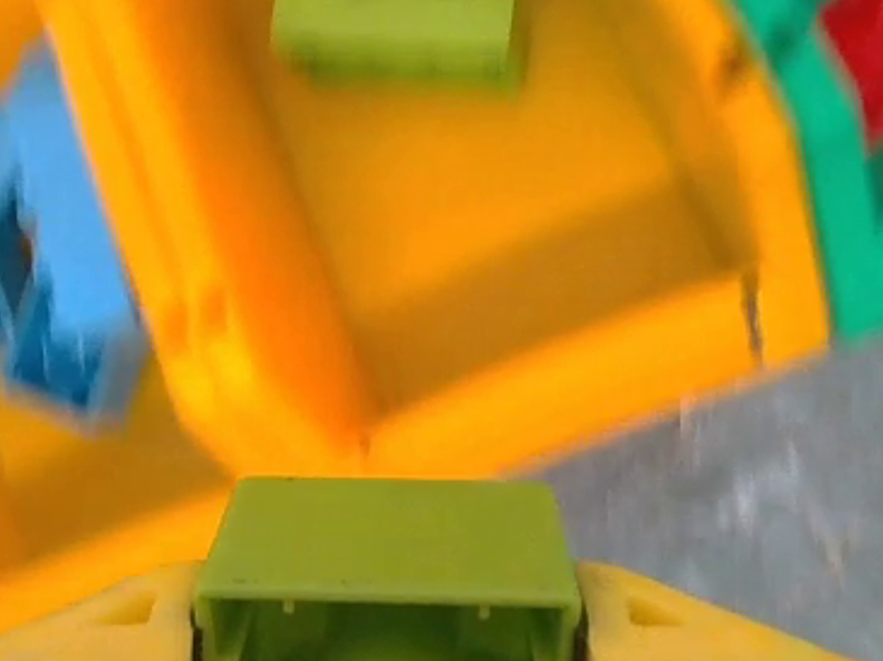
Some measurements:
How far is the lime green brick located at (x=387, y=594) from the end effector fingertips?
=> 0.7 inches
